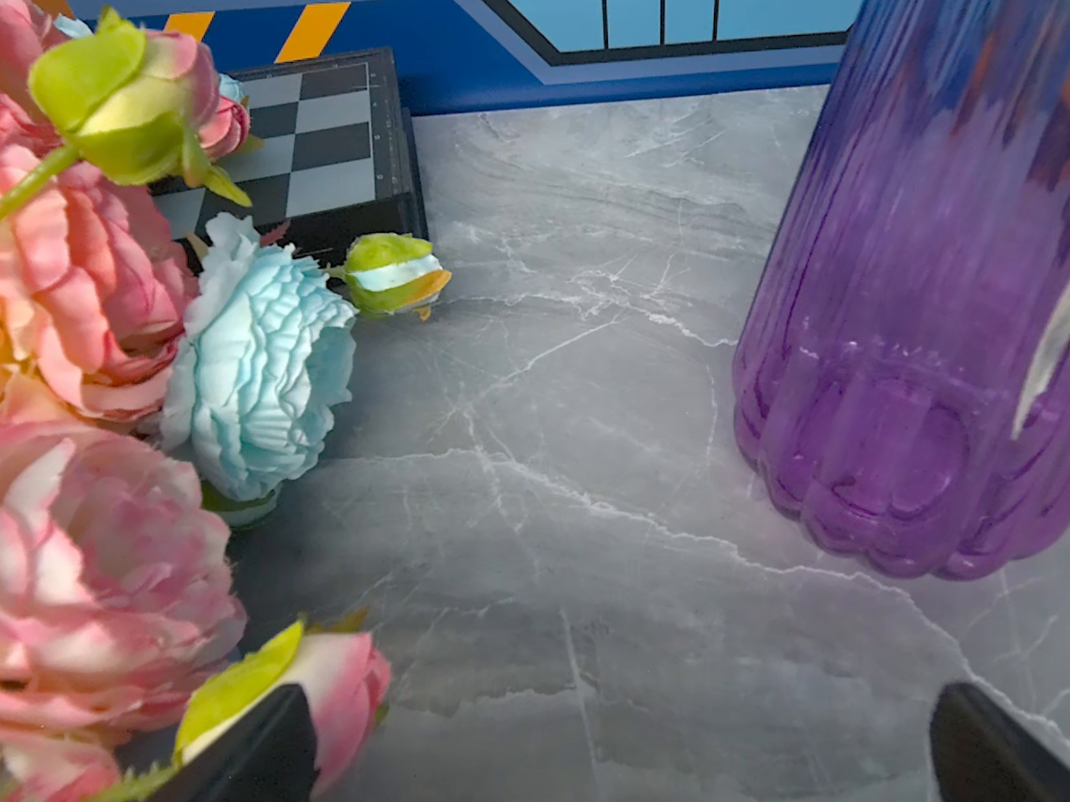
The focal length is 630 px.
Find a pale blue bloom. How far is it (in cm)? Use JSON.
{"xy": [262, 364], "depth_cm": 15.9}
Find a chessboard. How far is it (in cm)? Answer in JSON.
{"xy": [314, 139], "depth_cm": 30.6}
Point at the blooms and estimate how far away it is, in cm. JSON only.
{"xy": [4, 552], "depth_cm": 10.5}
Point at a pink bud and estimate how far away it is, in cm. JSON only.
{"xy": [347, 688], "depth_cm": 10.7}
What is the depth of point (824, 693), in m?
0.171
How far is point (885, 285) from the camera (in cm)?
14.5
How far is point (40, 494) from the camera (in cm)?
11.1
